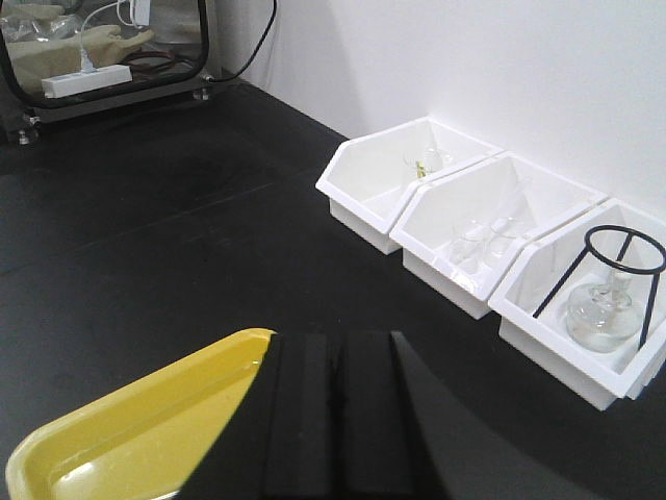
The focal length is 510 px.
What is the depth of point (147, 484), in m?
0.451
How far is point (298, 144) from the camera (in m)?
0.997
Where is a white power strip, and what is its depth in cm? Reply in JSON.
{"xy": [86, 79], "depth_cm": 103.0}
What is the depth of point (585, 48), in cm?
62.4
